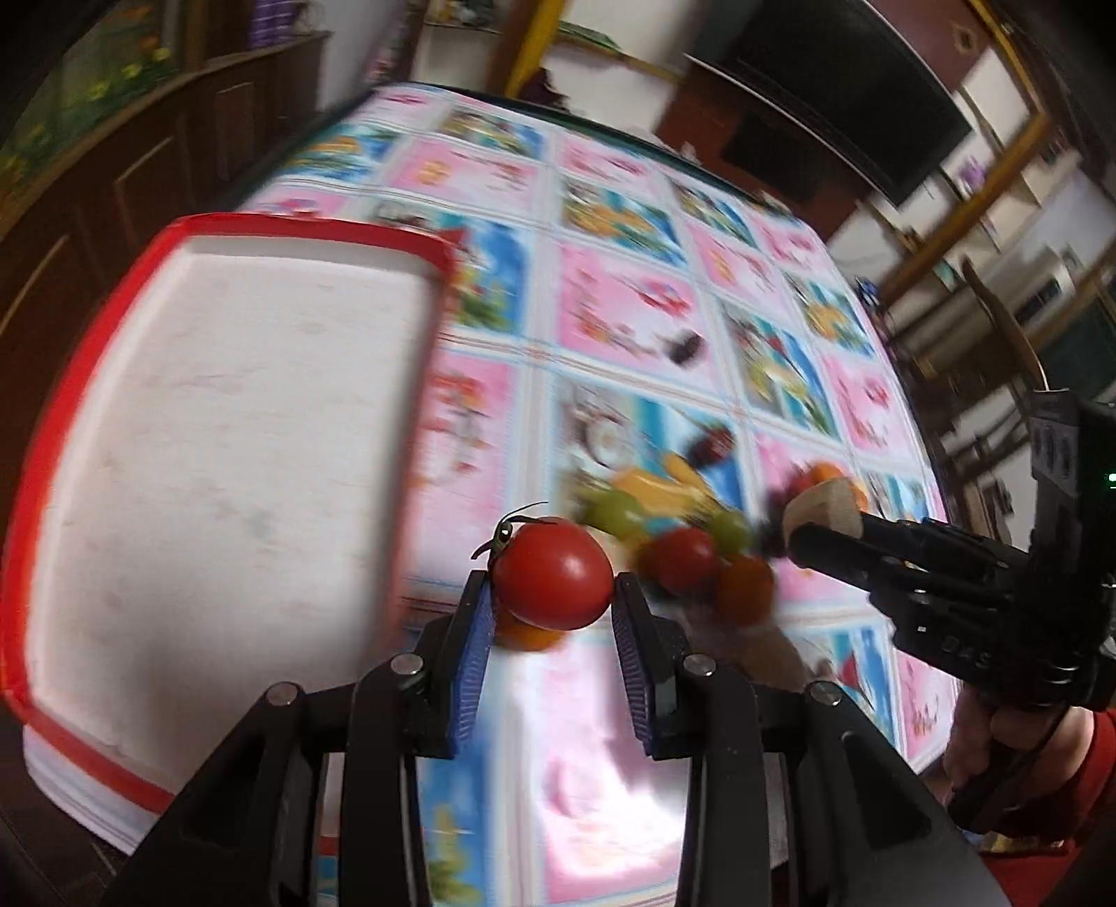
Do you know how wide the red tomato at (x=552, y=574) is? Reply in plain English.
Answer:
My estimate is 31 mm.
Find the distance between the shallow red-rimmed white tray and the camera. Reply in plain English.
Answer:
Somewhere near 132 mm.
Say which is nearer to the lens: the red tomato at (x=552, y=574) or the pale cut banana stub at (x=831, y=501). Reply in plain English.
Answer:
I'd say the red tomato.
